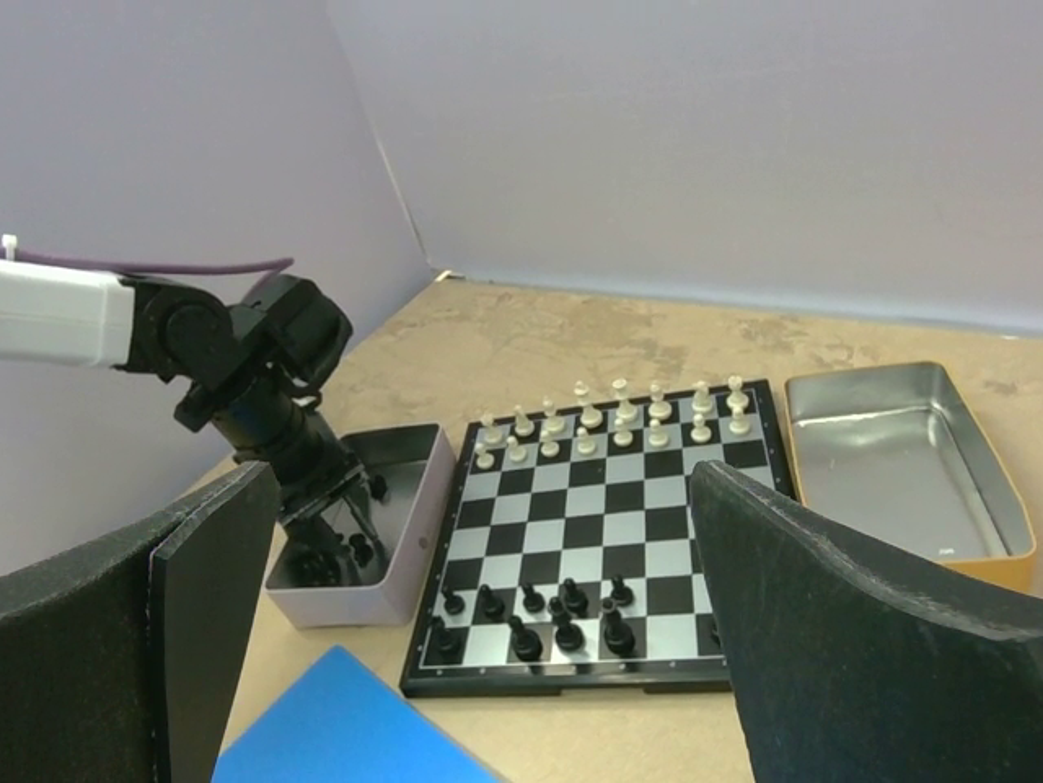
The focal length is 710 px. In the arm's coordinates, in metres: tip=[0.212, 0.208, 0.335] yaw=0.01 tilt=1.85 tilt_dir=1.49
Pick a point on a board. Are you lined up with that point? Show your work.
Board: pixel (574, 514)
Going straight down, the gripper lands: below the image
Offset right in the image ≈ -0.028 m
Offset up in the image ≈ 0.298 m
Image right, in the arm's axes = (cos(yaw), sin(yaw)) = (cos(0.01), sin(0.01)) = (1.000, 0.010)
Image up, in the arm's axes = (-sin(yaw), cos(yaw)) = (-0.010, 1.000)
Move = offset right · image right + offset up · image up = -0.028 · (1.000, 0.010) + 0.298 · (-0.010, 1.000) = (-0.031, 0.298) m
Goal = tip + move = (0.212, 0.208) + (-0.031, 0.298) = (0.181, 0.506) m
Distance to move = √((-0.031)² + 0.298²) = 0.300 m
Lined up (within 0.02 m)? 0.300 ≥ 0.02, so no
